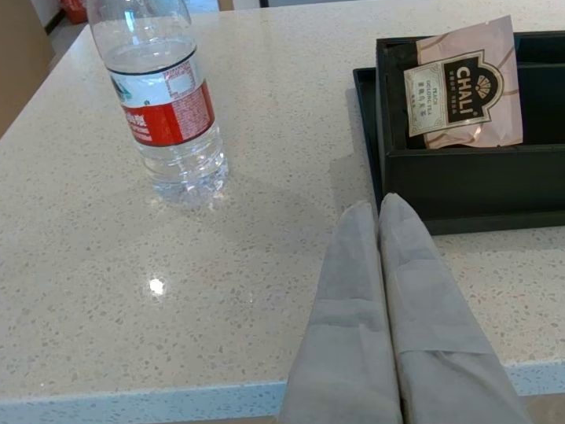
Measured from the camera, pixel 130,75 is 34.6 centimetres away.
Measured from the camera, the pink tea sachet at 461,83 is 35.1 centimetres away.
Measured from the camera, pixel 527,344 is 28.8 centimetres away.
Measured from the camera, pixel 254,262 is 36.7 centimetres away.
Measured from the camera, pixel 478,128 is 33.8 centimetres away.
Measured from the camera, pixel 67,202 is 44.7 centimetres away.
